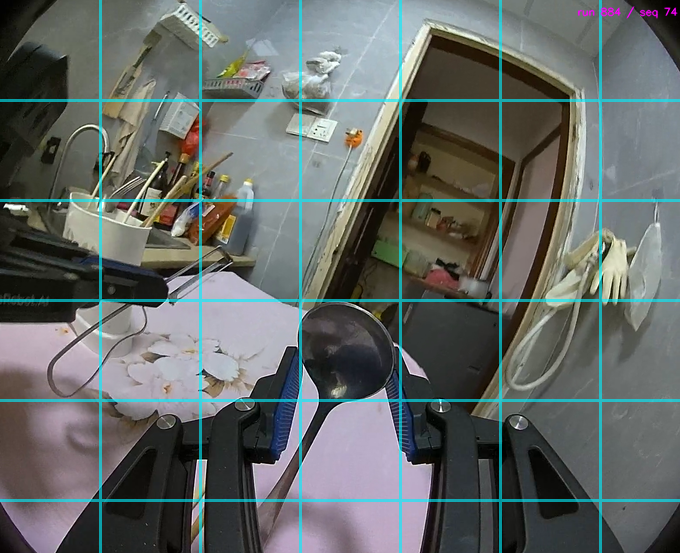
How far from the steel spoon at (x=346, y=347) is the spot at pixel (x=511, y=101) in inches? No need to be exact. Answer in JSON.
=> {"estimate_in": 82}
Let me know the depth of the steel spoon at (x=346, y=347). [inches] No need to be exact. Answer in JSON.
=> {"estimate_in": 4}
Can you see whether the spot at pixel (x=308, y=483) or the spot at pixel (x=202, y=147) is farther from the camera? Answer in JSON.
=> {"estimate": "spot at pixel (x=202, y=147)"}
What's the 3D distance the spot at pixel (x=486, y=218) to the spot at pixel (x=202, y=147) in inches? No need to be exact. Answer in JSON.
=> {"estimate_in": 79}
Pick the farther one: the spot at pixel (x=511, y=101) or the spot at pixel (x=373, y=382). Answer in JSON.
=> {"estimate": "spot at pixel (x=511, y=101)"}
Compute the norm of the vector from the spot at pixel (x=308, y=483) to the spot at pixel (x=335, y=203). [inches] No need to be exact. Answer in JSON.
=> {"estimate_in": 30}
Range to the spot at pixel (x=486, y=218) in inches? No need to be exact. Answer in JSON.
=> {"estimate_in": 75}
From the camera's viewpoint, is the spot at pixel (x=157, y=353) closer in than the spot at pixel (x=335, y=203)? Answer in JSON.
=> {"estimate": true}
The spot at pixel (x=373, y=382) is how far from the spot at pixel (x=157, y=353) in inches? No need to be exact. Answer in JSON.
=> {"estimate_in": 10}
